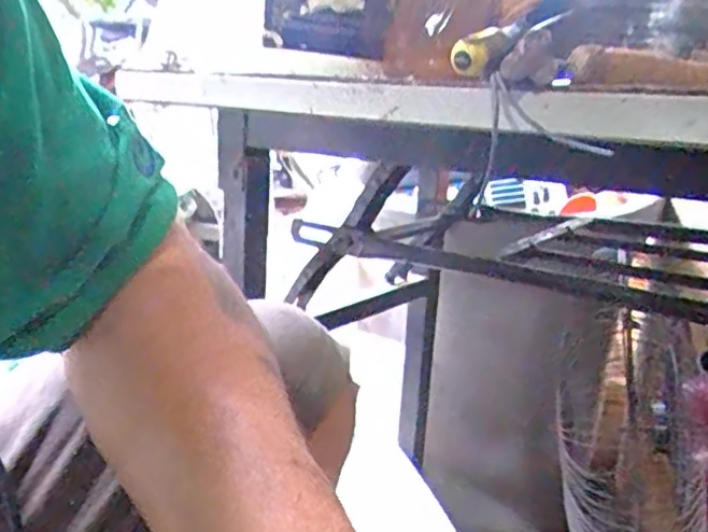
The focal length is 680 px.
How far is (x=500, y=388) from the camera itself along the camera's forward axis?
0.918 m

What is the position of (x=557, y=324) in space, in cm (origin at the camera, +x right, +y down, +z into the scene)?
(23.0, 6.6, 77.1)

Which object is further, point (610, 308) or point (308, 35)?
point (610, 308)

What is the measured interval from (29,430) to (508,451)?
28.77 inches

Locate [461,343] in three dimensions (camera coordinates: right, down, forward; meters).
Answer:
(0.146, 0.105, 0.934)

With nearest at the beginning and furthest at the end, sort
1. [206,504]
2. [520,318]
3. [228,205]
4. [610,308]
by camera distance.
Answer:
[206,504] → [228,205] → [610,308] → [520,318]

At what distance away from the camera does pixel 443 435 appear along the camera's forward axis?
3.331 ft

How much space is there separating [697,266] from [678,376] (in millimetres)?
135

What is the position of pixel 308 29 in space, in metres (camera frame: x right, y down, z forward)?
(-0.036, -0.186, 0.538)

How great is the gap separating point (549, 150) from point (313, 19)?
9.20 inches

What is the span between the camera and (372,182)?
23.04 inches

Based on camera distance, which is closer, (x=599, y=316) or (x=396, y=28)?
(x=396, y=28)

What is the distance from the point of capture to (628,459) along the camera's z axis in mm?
838

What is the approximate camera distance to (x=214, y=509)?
235mm

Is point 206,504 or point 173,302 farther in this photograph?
point 173,302

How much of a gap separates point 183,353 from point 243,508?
0.250 feet

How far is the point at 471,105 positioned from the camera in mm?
430

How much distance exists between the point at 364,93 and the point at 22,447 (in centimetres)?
30.7

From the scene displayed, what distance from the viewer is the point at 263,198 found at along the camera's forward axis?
602 mm

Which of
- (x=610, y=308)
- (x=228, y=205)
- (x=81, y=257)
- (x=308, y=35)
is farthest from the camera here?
(x=610, y=308)

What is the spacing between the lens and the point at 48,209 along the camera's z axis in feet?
0.870

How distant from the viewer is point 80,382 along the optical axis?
0.312 m

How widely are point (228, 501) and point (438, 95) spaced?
304 millimetres
